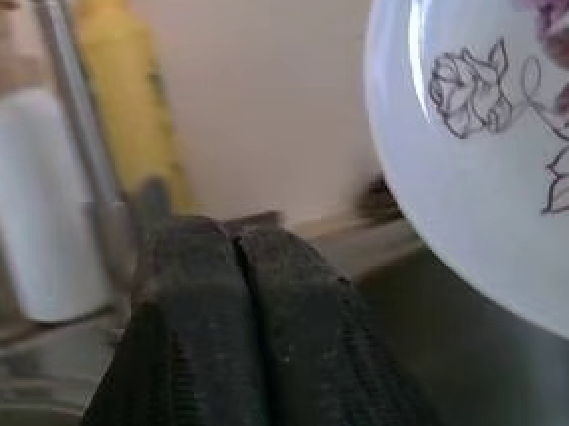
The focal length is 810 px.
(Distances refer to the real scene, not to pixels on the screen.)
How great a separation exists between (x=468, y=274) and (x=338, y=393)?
0.506 feet

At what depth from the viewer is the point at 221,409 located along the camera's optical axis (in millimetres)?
63

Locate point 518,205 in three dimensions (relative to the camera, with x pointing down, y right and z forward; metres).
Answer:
(-0.002, 0.062, 0.228)

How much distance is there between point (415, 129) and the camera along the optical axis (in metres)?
0.240

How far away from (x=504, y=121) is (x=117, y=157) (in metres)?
0.259

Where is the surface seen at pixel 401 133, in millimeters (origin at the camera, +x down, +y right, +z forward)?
(-23, 33, 239)

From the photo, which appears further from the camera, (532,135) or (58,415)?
(58,415)

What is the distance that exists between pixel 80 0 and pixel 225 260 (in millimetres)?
412

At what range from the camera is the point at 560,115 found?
0.235 m

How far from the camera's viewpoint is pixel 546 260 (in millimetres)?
216

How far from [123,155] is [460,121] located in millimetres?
249

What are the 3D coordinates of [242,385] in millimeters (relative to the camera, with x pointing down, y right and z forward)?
(14, -4, 66)

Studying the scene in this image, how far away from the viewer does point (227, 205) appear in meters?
0.525

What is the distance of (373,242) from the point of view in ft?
1.550

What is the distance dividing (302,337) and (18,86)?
391 mm

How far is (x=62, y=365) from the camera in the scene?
387 mm

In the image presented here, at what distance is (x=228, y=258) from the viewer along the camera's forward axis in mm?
83

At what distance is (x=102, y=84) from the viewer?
44.5cm

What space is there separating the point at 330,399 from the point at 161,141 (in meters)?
0.405
